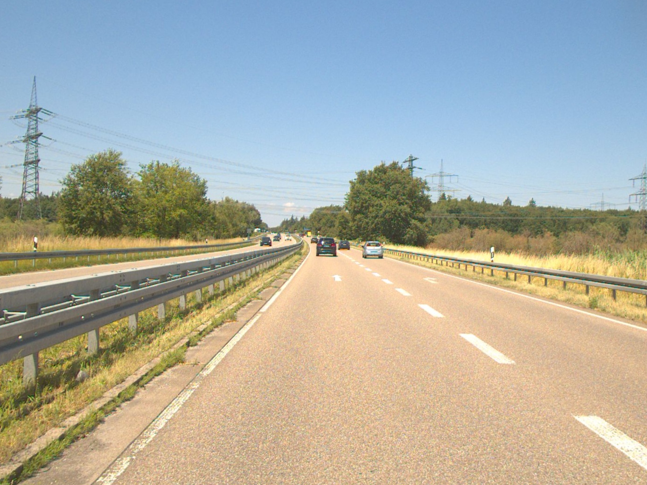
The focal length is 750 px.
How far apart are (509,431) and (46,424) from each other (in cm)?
365

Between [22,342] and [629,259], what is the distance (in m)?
23.9

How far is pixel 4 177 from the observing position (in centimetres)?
4850

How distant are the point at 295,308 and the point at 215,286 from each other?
3.22 metres

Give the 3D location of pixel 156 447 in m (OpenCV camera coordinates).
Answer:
(-1.23, 1.45, 5.65)

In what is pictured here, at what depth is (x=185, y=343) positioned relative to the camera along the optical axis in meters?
10.4

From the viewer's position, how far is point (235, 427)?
6.20 m

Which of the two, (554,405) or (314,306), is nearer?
(554,405)

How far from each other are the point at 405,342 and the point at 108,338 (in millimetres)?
4363

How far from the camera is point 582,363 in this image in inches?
380

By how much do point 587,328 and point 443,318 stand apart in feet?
9.27

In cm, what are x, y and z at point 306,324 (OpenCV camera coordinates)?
(-31, 143, 1377)

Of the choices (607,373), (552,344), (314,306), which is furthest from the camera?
(314,306)

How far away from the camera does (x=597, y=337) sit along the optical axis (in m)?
12.4

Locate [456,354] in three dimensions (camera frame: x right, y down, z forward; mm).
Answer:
(1833, 1471, 10317)

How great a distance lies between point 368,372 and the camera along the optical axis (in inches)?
350

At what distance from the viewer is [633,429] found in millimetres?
6256

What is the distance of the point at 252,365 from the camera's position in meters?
9.38

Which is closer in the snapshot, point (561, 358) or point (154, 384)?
point (154, 384)

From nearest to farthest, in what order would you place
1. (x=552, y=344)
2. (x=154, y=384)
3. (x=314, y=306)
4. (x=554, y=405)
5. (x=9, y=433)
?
(x=9, y=433)
(x=554, y=405)
(x=154, y=384)
(x=552, y=344)
(x=314, y=306)

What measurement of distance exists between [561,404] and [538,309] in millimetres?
10896

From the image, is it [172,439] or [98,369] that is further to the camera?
[98,369]

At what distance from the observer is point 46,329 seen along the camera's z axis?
279 inches
